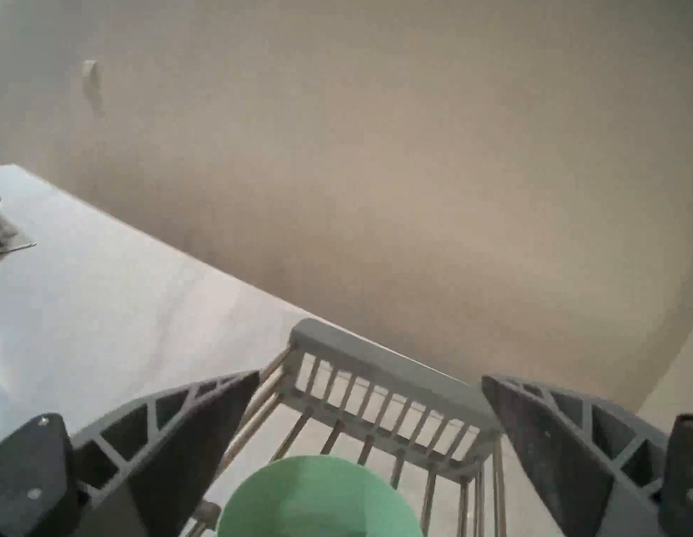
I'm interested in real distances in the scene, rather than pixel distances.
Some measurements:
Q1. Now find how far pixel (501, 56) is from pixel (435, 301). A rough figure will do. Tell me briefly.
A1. Best guess: 67 cm.

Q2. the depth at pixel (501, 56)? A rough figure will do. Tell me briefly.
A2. Pixel (501, 56) sits about 78 cm away.

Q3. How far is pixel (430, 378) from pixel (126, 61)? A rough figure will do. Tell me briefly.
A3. About 147 cm.

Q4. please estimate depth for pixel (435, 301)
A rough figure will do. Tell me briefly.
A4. I'd say 100 cm.

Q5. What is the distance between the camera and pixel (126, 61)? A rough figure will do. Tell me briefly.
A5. It's roughly 113 cm from the lens.

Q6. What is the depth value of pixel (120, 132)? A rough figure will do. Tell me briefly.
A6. Maybe 121 cm.

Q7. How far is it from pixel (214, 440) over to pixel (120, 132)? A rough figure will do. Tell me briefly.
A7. They're about 149 cm apart.

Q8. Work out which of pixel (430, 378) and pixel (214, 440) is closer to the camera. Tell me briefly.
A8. Pixel (214, 440), it seems.

